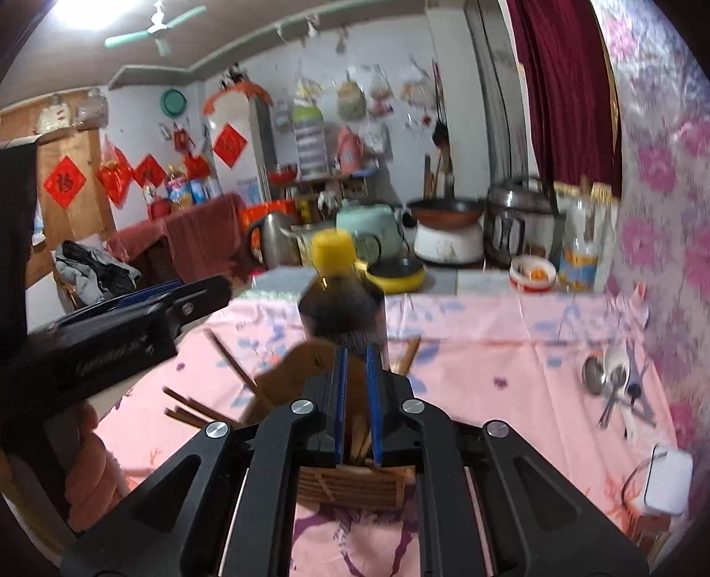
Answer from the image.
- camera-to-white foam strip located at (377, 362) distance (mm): not in frame
- the chopstick located at (357, 437) depth value (mm): 203
